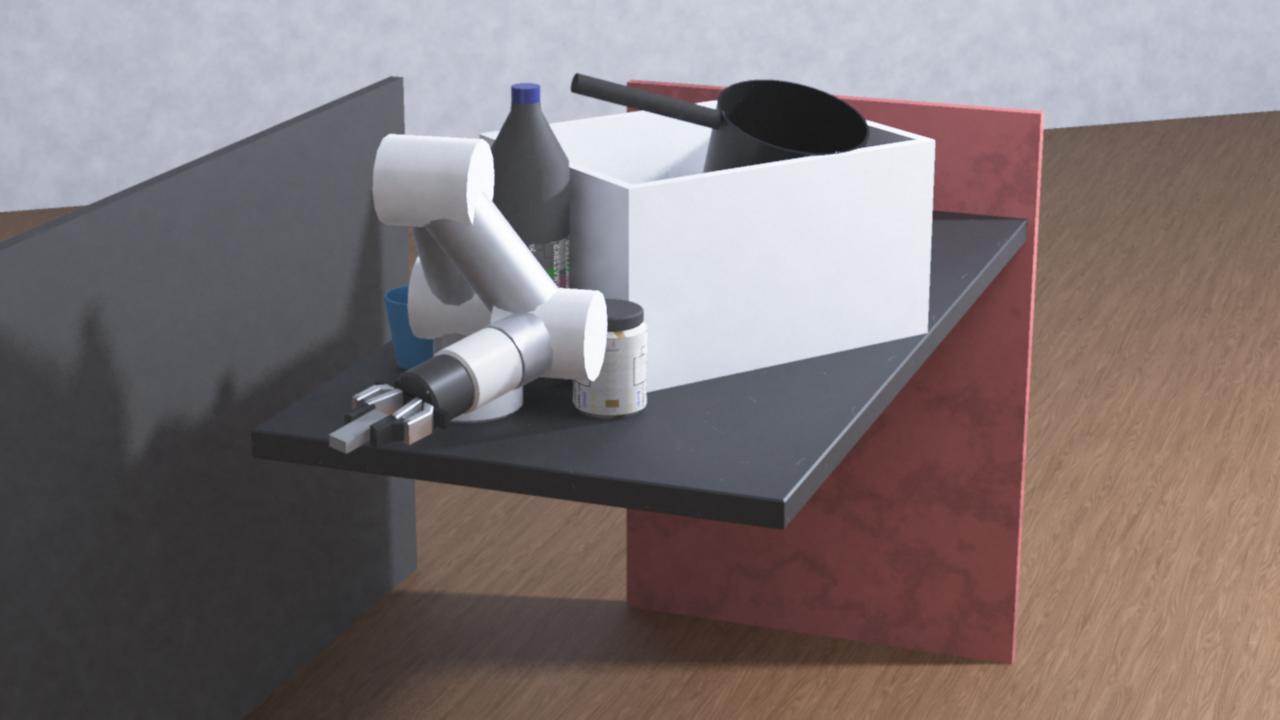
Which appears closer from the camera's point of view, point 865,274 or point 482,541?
point 865,274

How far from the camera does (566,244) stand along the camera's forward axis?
2547 mm

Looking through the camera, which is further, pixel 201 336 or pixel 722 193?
pixel 201 336

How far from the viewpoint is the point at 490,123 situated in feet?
20.14

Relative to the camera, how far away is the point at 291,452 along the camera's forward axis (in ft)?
7.98

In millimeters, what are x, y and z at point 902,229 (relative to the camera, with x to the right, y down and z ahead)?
(287, -143, 2694)

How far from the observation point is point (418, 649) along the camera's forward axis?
347.0 centimetres

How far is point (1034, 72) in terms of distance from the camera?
6.61 metres

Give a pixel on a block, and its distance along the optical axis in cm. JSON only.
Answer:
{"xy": [355, 432], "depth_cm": 218.2}

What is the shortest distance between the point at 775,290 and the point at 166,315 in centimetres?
79.5

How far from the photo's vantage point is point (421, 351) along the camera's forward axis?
2.61 m

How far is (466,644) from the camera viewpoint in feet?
11.44

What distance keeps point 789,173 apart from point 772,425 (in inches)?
11.50

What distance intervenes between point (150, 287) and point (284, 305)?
344 millimetres

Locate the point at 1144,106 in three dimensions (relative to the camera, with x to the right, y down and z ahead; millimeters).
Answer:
(1385, -696, 6755)

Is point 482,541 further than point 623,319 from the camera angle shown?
Yes

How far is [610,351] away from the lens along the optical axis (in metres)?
2.45

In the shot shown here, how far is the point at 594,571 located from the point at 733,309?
4.001ft
